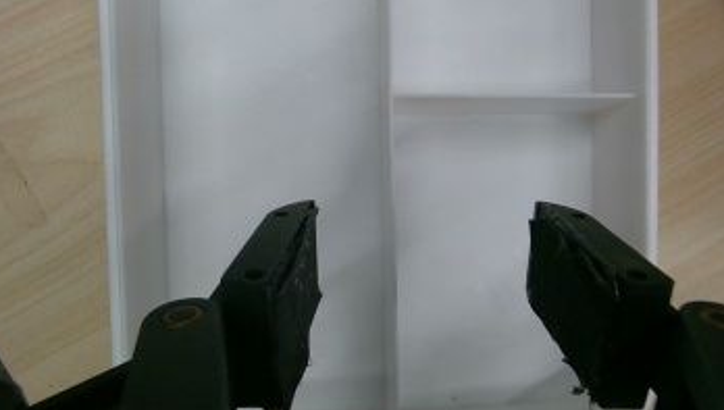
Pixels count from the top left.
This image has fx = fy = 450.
1. which is nearer, the spot at pixel [298, 284] or the spot at pixel [548, 63]
The spot at pixel [298, 284] is closer to the camera.
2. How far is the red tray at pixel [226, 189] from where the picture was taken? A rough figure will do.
There isn't a red tray in this view.
3. Does this frame include the tray?
yes
